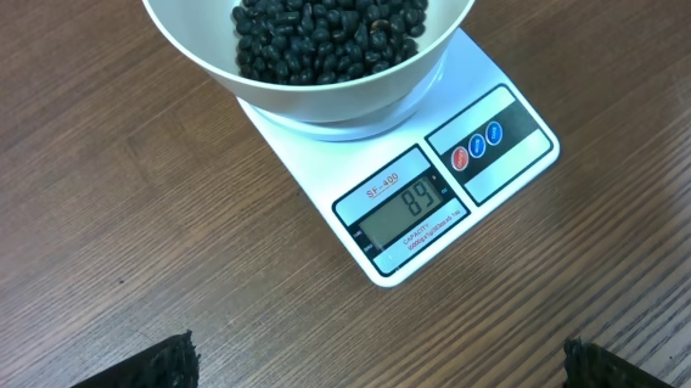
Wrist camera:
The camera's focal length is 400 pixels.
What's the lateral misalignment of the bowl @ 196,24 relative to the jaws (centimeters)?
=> 10.5 left
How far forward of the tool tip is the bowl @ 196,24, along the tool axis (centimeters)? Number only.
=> 16.7
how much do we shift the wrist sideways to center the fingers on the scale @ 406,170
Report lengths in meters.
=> 0.010 right
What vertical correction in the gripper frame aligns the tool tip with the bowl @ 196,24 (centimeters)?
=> 7.4 up
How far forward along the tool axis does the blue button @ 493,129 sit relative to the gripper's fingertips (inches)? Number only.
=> 7.2
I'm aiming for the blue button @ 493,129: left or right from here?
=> right
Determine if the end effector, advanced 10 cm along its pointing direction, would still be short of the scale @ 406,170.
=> Yes.
